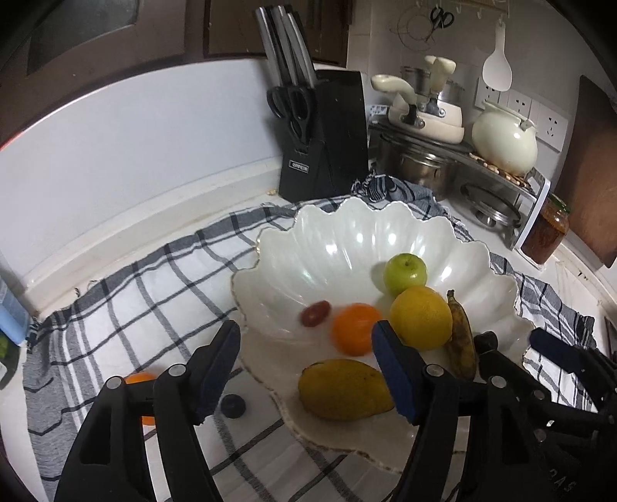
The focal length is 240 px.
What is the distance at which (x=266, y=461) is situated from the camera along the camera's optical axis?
0.437ft

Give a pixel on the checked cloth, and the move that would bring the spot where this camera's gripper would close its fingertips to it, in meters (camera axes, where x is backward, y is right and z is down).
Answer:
[127,309], offset (-0.091, -0.213, 0.022)

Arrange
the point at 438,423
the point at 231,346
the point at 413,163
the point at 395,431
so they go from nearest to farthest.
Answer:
the point at 438,423 → the point at 231,346 → the point at 395,431 → the point at 413,163

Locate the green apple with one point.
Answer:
[405,273]

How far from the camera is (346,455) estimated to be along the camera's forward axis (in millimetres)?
138

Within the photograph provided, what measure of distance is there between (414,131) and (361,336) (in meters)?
0.413

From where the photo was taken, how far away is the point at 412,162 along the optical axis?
40.6 cm

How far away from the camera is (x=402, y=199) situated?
417mm

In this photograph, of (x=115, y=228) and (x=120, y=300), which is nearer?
(x=120, y=300)

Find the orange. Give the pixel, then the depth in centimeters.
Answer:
(354, 328), 18.2 centimeters

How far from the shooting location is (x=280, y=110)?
0.975 feet

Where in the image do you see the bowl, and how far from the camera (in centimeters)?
(347, 236), 27.6 centimeters

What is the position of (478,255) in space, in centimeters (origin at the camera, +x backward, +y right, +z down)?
(-23.2, 20.9, -0.8)

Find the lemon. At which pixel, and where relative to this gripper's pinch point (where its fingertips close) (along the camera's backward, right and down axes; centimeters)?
[421, 317], offset (-5.0, 9.8, 1.2)

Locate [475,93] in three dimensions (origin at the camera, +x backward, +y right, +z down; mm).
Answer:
(-359, 421, -418)

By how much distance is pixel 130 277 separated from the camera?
25.0 cm

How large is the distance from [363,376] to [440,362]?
100mm

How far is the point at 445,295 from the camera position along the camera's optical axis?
249 millimetres

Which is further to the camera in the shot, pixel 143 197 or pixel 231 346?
pixel 143 197

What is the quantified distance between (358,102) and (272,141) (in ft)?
0.550

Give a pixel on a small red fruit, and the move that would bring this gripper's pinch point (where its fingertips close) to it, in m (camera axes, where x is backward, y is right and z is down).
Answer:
[316, 313], offset (-0.082, 0.010, 0.011)

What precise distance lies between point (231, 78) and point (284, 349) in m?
0.366

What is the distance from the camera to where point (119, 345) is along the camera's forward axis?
187 mm
